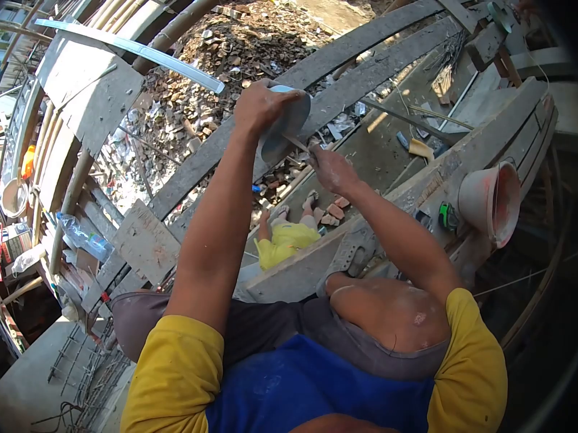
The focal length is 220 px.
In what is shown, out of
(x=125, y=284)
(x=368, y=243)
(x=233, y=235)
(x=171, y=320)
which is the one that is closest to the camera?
(x=171, y=320)

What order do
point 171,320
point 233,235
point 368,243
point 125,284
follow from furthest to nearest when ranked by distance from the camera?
point 125,284 > point 368,243 > point 233,235 > point 171,320

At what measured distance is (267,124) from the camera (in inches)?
13.01

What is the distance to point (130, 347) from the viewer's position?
0.630 ft

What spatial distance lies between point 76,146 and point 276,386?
0.992m

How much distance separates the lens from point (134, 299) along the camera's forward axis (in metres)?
0.225

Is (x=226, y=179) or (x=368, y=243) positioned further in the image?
(x=368, y=243)

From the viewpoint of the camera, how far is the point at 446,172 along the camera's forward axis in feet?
1.726

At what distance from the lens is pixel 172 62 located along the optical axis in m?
0.435

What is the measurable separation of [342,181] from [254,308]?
11.60 inches

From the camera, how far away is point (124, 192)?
8.588 ft

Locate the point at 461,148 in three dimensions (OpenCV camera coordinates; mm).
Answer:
(551, -210, 519)

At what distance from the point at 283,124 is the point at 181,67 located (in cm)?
33.0

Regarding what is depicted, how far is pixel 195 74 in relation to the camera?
45.8 cm

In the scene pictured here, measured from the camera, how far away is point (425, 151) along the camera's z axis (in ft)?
6.845

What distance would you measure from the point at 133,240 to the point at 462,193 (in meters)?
1.019

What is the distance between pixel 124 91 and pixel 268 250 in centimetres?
106.6

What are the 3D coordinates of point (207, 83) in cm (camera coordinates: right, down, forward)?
(-20.3, -34.5, 46.8)

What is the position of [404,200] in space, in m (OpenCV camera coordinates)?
(0.318, -0.045, 0.550)

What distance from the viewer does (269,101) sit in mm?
316

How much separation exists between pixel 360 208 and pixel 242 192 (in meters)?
0.222

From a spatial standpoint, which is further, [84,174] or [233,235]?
[84,174]
